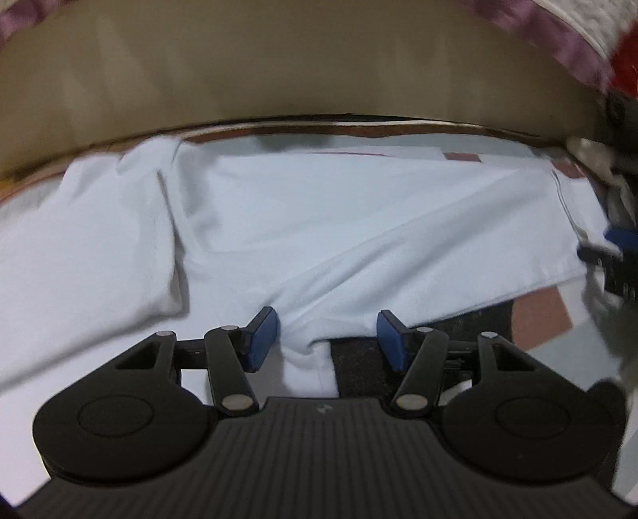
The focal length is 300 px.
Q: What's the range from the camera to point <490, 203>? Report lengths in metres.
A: Maybe 0.225 m.
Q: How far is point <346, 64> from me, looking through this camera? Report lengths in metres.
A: Depth: 0.253 m.
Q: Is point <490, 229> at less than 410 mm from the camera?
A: yes
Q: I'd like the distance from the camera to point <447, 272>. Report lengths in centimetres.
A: Maybe 19.1 cm.
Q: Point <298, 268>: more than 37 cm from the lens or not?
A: no
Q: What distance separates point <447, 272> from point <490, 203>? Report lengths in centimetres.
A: Around 8.6 cm, point to point.
